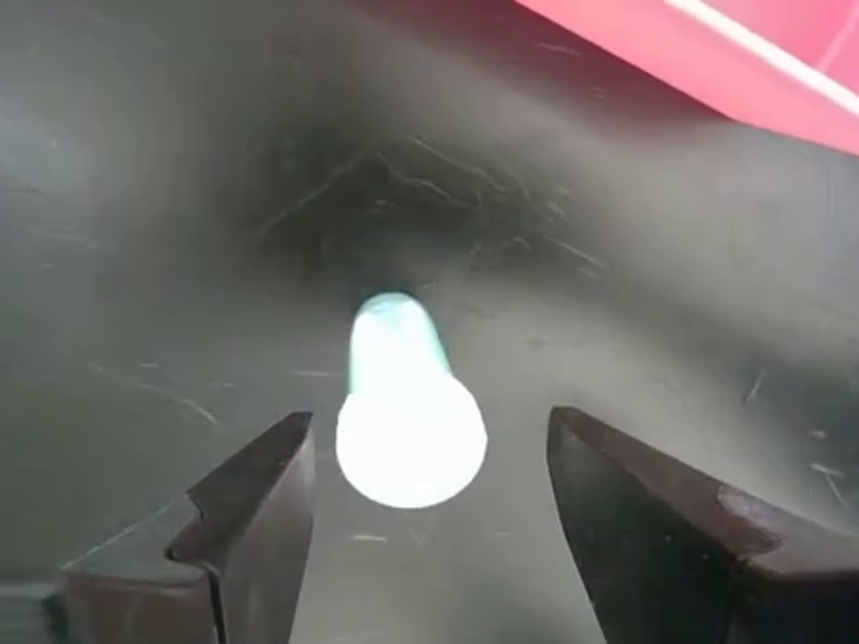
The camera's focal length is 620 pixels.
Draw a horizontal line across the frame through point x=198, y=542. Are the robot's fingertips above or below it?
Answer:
Above
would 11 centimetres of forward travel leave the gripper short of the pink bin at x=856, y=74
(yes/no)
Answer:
No
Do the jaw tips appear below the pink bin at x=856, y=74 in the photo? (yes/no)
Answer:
Yes
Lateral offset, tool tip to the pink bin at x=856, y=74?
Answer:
4.1 inches to the right
